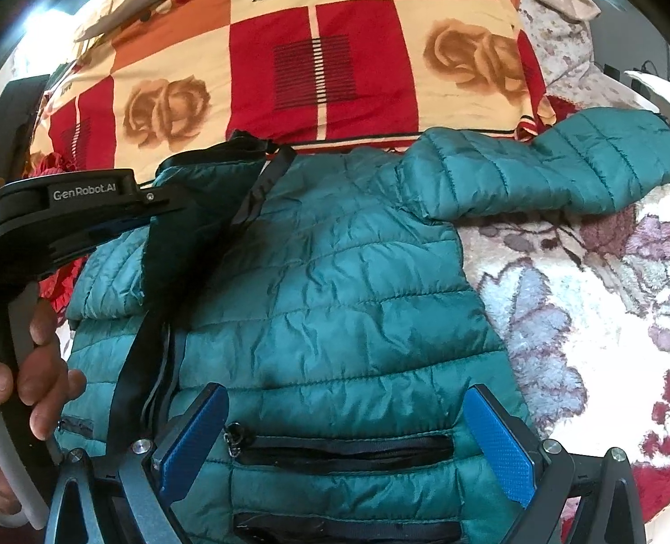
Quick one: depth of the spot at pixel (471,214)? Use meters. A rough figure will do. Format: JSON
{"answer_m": 0.19}
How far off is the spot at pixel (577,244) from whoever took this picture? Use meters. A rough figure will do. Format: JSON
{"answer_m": 0.20}
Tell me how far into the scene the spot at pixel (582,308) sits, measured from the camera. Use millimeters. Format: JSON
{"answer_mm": 147}
